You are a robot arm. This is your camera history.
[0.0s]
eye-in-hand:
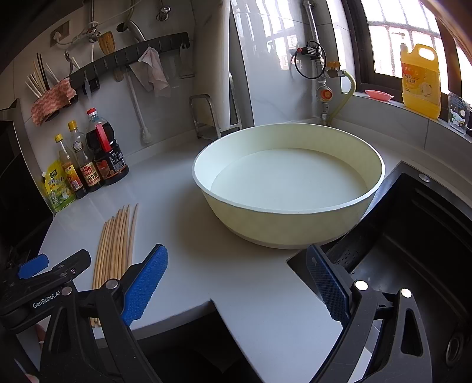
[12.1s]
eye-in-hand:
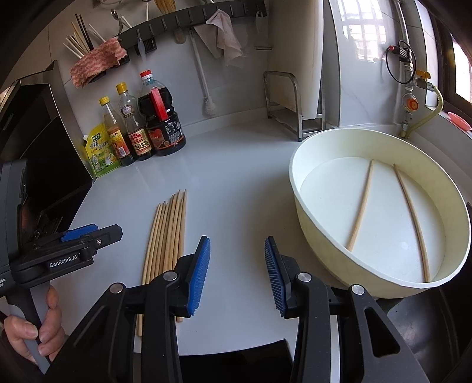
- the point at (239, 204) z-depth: 0.293 meters
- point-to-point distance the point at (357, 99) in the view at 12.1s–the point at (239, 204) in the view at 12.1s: 0.382 meters
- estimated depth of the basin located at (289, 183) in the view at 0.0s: 0.279 meters
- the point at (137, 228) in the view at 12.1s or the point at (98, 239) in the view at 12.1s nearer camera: the point at (98, 239) in the view at 12.1s
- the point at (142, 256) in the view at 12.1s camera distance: 0.247 meters
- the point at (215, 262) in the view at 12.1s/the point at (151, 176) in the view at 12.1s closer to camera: the point at (215, 262) in the view at 12.1s
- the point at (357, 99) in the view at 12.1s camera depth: 0.318 meters
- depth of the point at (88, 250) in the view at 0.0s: 0.262 meters
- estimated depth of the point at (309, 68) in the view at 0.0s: 0.449 meters
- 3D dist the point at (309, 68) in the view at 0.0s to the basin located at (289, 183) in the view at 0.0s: 0.469 meters
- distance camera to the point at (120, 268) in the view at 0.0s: 0.216 meters
